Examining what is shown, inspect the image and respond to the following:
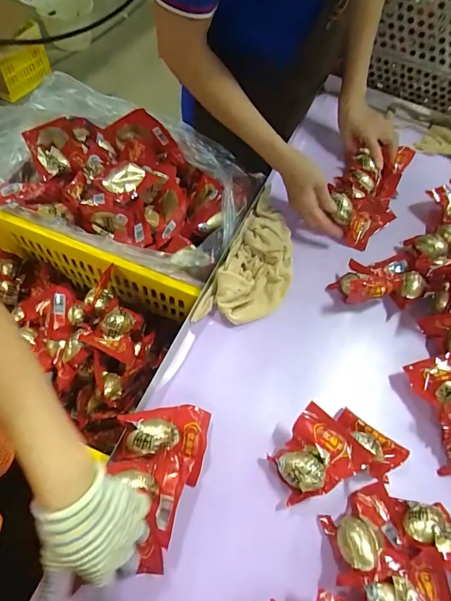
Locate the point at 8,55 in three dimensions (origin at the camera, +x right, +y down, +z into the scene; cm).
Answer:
(-93.7, -106.2, 165.1)

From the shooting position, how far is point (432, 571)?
0.45 m

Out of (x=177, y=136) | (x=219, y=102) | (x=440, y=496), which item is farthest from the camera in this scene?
(x=177, y=136)

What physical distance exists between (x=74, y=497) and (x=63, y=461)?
3.3 centimetres

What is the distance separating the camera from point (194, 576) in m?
0.45

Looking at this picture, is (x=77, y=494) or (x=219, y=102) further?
(x=219, y=102)

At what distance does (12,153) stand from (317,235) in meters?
0.61

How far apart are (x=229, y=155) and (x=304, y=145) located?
18.8 centimetres

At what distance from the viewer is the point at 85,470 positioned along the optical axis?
356 mm

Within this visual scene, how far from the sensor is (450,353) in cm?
57.5

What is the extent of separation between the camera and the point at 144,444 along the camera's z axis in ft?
1.54

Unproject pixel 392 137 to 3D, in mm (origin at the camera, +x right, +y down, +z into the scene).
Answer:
(341, -333, 780)

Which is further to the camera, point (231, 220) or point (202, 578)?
point (231, 220)

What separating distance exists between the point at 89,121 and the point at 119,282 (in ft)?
1.15

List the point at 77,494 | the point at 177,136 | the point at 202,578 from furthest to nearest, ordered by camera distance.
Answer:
the point at 177,136 > the point at 202,578 > the point at 77,494

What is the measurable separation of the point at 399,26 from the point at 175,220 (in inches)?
23.90

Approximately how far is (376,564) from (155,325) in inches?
21.22

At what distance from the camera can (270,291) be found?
0.63 meters

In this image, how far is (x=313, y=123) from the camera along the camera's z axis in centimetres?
85.3

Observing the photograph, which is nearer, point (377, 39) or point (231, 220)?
point (231, 220)

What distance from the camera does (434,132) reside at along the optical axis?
0.85m

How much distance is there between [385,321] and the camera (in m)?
0.63

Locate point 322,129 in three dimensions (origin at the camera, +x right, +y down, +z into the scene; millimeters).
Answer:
(215, -379, 844)
